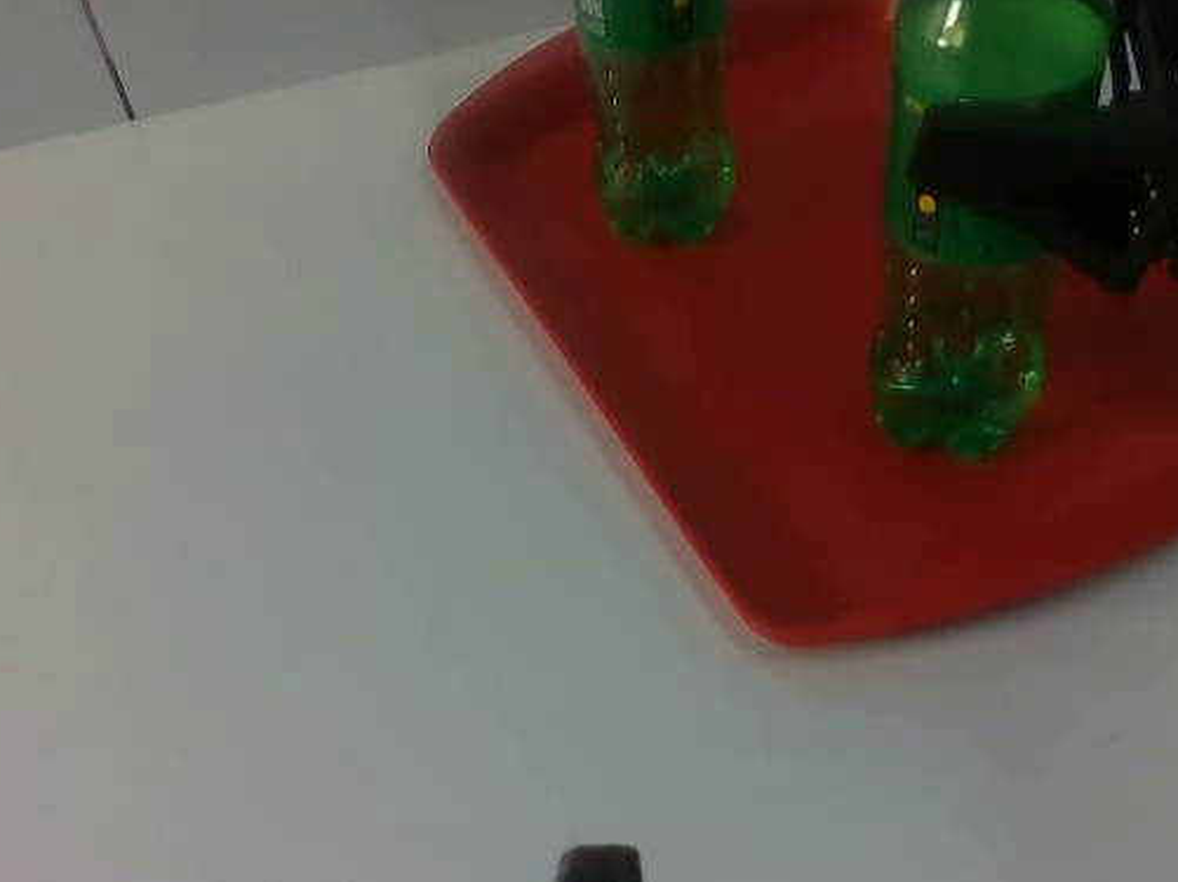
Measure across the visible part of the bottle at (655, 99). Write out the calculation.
Real size: about 5.2 cm
Edges: (596, 102), (725, 97)
Size in the image = sqrt((725 - 596)^2 + (102 - 97)^2) = 129 px
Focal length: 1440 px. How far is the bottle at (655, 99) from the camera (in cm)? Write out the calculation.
Distance = focal length * real size / size in the image = 1440 * 5.2 / 129 = 58.0 cm
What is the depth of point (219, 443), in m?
0.576
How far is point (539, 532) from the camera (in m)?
0.531
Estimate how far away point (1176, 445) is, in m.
0.528
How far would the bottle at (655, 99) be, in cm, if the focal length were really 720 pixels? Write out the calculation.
Distance = focal length * real size / size in the image = 720 * 5.2 / 129 = 29.0 cm
